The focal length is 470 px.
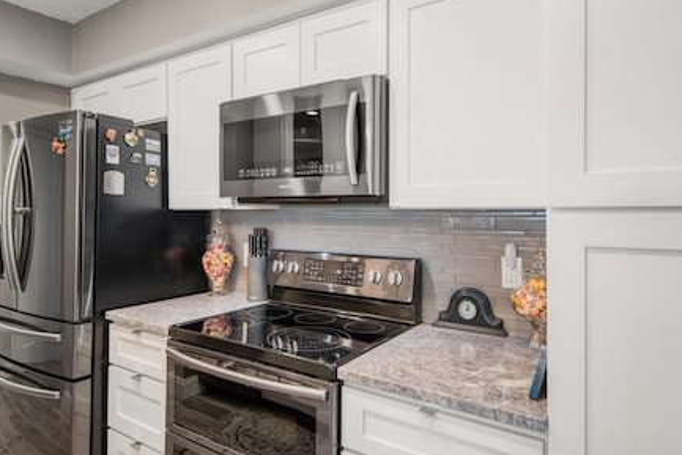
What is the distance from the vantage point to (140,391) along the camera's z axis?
1995 millimetres

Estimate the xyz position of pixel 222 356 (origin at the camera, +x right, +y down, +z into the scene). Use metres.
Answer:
(-0.42, 0.45, 1.66)

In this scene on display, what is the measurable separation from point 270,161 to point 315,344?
0.74 metres

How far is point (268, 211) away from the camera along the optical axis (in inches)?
97.0

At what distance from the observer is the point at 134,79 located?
2.48 metres

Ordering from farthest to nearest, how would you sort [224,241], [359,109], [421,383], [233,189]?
[224,241] → [233,189] → [359,109] → [421,383]

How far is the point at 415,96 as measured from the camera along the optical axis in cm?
159

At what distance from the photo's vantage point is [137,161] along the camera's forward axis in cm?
223

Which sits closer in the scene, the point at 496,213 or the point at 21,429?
the point at 496,213

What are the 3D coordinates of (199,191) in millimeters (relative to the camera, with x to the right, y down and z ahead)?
(-690, -182, 2244)

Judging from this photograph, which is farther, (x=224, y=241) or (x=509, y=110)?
(x=224, y=241)

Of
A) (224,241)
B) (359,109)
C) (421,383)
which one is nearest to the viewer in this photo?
(421,383)

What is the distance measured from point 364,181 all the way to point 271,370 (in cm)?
70

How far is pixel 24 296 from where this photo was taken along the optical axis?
2.19 m

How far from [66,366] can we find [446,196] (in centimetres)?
177

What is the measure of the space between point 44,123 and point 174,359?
1.26 meters

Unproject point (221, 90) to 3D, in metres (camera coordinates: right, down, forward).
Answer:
(-0.56, -0.64, 2.11)

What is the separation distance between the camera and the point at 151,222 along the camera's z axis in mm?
2312

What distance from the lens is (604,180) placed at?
1010 mm

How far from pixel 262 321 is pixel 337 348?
46 cm

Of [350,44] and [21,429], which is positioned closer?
[350,44]

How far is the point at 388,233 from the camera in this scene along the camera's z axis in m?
2.06

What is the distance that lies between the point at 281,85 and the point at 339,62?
297 millimetres
